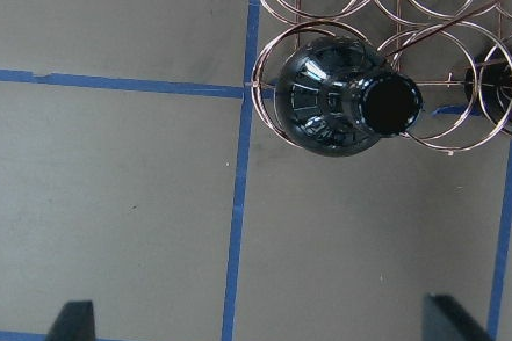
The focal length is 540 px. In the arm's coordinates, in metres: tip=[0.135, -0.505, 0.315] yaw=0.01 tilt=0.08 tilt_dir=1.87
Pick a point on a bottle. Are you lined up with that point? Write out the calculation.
Bottle: at (343, 99)
Where the gripper would land: (237, 170)
Gap right in the picture ~ 0.047 m
Gap up in the picture ~ 0.063 m
Picture right, in the arm's axes = (cos(yaw), sin(yaw)) = (cos(0.01), sin(0.01)) = (1.000, 0.010)
Picture up, in the arm's axes = (-sin(yaw), cos(yaw)) = (-0.010, 1.000)
Move = gap right * picture right + gap up * picture up = 0.047 * (1.000, 0.010) + 0.063 * (-0.010, 1.000) = (0.046, 0.063) m
New position = tip + move = (0.135, -0.505) + (0.046, 0.063) = (0.181, -0.442) m
Length of the move = sqrt(0.046**2 + 0.063**2) = 0.078 m
Lined up (within 0.02 m)? 0.078 >= 0.02, so no
